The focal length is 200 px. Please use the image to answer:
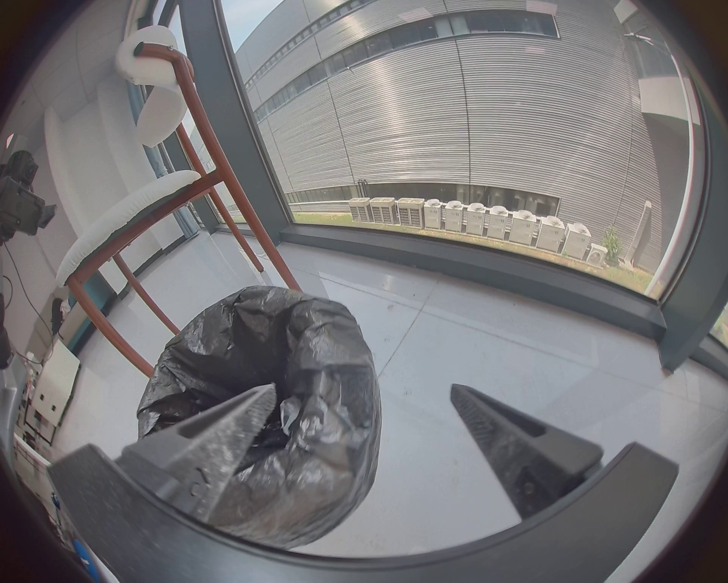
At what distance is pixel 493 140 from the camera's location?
0.975ft

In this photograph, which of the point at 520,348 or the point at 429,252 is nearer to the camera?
the point at 520,348

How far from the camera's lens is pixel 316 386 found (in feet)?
0.385

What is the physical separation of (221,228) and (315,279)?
1.612 metres

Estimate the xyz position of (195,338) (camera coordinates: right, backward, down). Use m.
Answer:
(-0.198, -0.185, 0.055)

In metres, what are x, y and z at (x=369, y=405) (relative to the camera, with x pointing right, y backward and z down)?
(0.003, -0.112, 0.070)

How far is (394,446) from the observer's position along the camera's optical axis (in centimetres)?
25.5

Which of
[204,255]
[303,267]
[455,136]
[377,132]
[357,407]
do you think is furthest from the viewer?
[204,255]

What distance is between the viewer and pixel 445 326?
0.396 metres

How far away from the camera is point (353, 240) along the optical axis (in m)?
0.666

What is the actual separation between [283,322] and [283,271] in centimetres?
32.2

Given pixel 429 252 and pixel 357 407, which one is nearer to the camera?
pixel 357 407

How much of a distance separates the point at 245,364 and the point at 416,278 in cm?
44.7

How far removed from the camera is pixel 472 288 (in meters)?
0.453

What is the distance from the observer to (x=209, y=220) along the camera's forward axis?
1.625 metres

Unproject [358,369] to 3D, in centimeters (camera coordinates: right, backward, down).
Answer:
(-0.4, -12.6, 5.2)

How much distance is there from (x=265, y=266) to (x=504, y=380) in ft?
2.870

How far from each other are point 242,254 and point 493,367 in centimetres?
118.9

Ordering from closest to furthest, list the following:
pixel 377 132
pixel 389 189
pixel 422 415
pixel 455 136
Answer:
pixel 422 415 < pixel 455 136 < pixel 377 132 < pixel 389 189

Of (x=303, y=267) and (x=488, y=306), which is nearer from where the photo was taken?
(x=488, y=306)

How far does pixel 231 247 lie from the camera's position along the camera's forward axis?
1.126 metres

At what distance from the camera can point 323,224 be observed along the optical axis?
2.653 feet

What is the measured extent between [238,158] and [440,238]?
84.1cm
